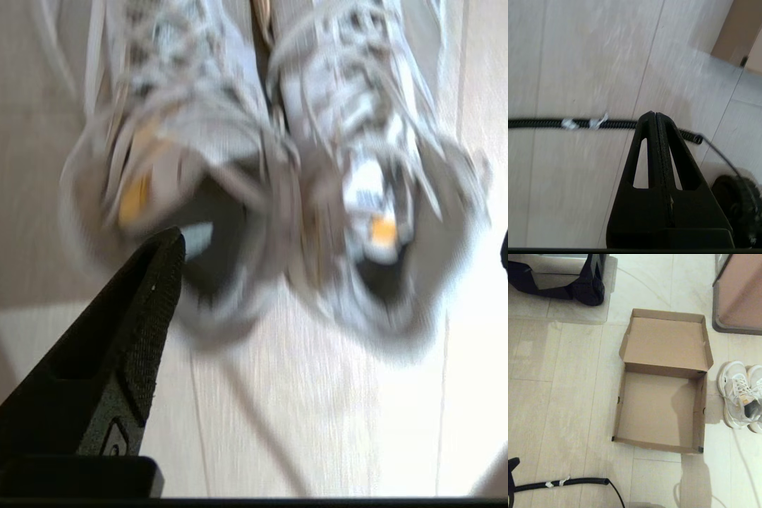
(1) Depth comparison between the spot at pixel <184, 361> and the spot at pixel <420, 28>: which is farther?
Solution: spot at pixel <184, 361>
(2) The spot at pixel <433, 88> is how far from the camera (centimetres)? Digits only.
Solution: 28.3
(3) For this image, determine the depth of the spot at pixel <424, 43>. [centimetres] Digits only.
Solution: 27.4
